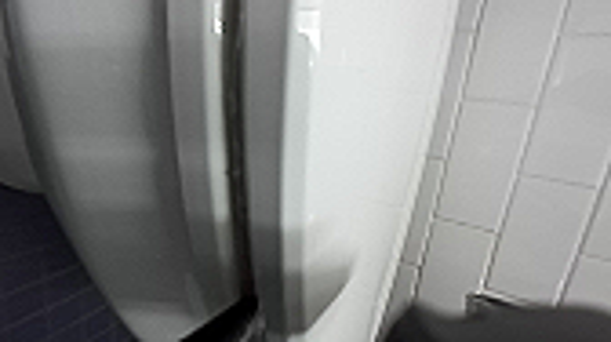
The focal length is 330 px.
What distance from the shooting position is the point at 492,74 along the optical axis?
46.4 cm

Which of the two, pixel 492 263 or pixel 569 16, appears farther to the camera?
pixel 492 263

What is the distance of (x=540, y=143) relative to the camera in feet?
1.461

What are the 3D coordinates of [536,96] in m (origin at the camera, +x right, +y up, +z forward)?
(0.320, 0.114, 0.441)

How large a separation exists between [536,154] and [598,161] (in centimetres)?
6.7

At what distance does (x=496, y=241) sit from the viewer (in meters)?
0.486

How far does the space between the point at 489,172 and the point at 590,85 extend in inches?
6.21

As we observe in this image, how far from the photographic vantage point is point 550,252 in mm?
460

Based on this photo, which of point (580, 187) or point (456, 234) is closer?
point (580, 187)

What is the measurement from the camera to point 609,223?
42.2cm

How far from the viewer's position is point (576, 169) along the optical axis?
430mm

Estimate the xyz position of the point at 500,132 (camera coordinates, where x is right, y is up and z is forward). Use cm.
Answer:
(28.6, 6.8, 46.7)

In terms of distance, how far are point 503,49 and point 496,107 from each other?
80 mm

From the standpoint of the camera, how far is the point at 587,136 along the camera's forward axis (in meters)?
0.419

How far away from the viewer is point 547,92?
0.434m

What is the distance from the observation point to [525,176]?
45.9cm

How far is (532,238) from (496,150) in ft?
0.442

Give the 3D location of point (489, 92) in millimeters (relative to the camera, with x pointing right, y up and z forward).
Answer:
(271, 126, 468)

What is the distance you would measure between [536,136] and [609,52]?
12.0cm

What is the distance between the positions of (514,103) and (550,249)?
0.212m
